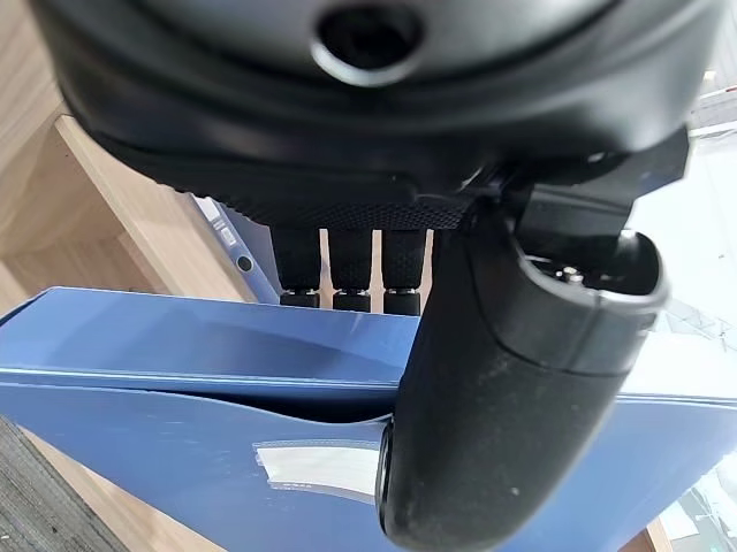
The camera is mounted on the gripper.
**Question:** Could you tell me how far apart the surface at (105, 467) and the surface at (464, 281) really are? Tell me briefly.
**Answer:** 14.5 centimetres

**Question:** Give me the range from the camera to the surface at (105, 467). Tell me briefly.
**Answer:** Estimated at 12.4 centimetres.

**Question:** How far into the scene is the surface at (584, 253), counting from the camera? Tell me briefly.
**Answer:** Roughly 6.1 centimetres.

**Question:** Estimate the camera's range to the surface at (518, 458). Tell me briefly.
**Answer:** Approximately 7.1 centimetres.

